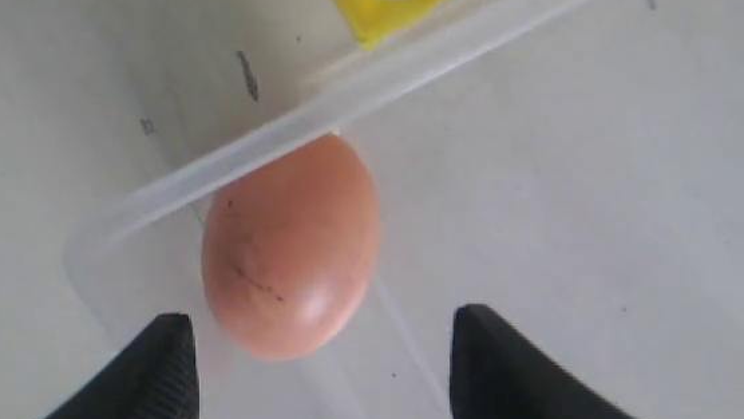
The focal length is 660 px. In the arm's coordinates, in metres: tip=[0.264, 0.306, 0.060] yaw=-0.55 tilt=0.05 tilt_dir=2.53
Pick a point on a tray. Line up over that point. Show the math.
Tray: pixel (357, 0)
Going straight down, the gripper lands at: (324, 291)
Error right in the image ≈ 0.005 m
Error up in the image ≈ 0.059 m
Image right, in the arm's axes = (cos(yaw), sin(yaw)) = (cos(-0.55), sin(-0.55)) = (0.853, -0.523)
Image up, in the arm's axes = (-sin(yaw), cos(yaw)) = (0.523, 0.853)
Move = error right × image right + error up × image up = 0.005 × (0.853, -0.523) + 0.059 × (0.523, 0.853) = (0.035, 0.048) m
Target = tip + move = (0.264, 0.306) + (0.035, 0.048) = (0.299, 0.354) m
Distance to move = √(0.035² + 0.048²) = 0.059 m
Lined up before the move (within 0.02 m)? 0.059 ≥ 0.02, so no
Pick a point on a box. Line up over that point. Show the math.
Box: pixel (248, 154)
Going straight down, the gripper lands at: (324, 291)
Error right in the image ≈ -0.022 m
Error up in the image ≈ 0.015 m
Image right, in the arm's axes = (cos(yaw), sin(yaw)) = (cos(-0.55), sin(-0.55)) = (0.853, -0.523)
Image up, in the arm's axes = (-sin(yaw), cos(yaw)) = (0.523, 0.853)
Move = error right × image right + error up × image up = -0.022 × (0.853, -0.523) + 0.015 × (0.523, 0.853) = (-0.011, 0.024) m
Target = tip + move = (0.264, 0.306) + (-0.011, 0.024) = (0.253, 0.330) m
Distance to move = √((-0.011)² + 0.024²) = 0.026 m
Lined up before the move (within 0.02 m)? 0.026 ≥ 0.02, so no
